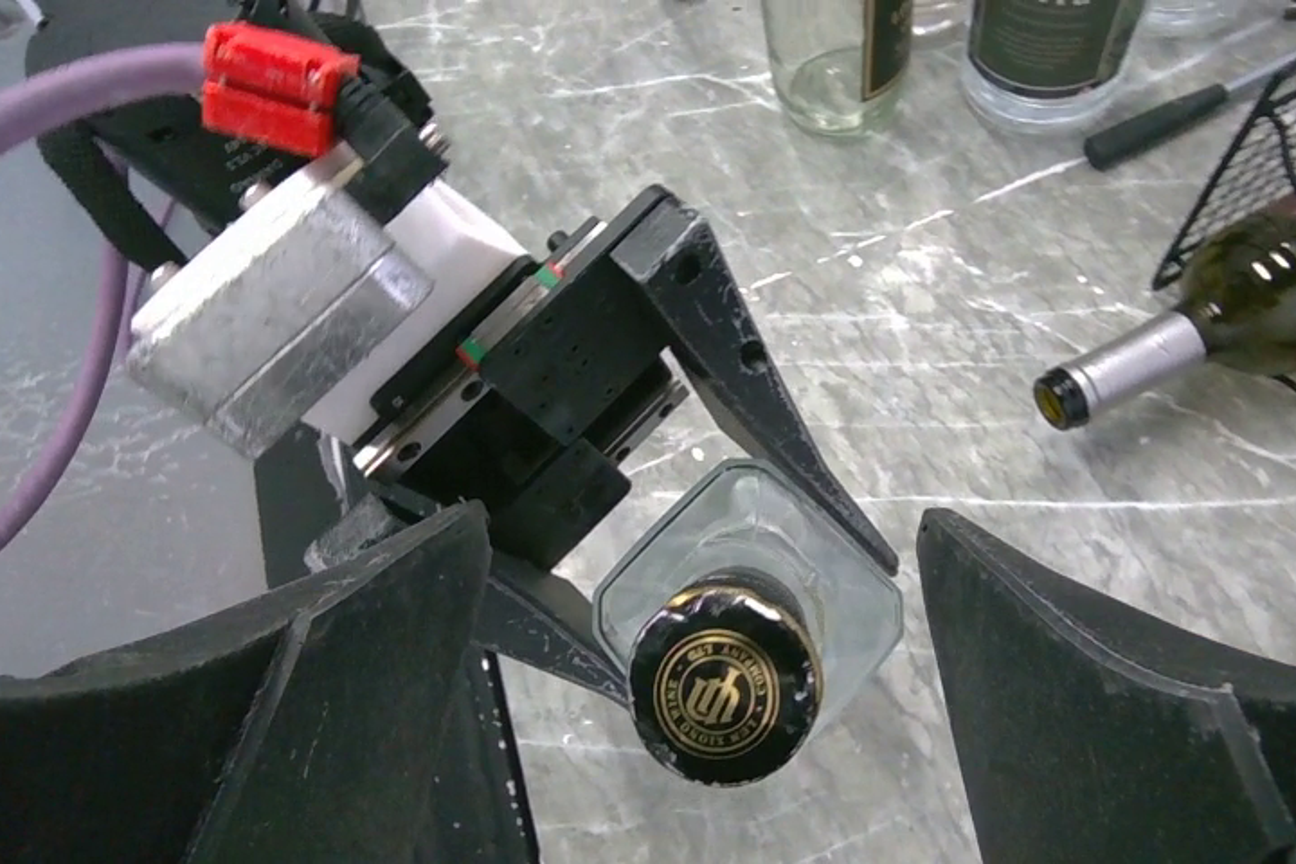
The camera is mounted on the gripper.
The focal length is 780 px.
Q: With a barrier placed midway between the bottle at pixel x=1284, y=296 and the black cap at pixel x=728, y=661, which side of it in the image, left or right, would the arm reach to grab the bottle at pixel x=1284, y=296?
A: right
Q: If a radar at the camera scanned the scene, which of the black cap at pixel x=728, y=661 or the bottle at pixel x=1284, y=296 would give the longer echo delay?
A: the bottle
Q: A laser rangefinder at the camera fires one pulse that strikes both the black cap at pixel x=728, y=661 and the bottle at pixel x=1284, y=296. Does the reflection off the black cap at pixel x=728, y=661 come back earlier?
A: yes
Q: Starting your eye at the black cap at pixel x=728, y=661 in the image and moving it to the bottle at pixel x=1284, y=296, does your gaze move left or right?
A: right
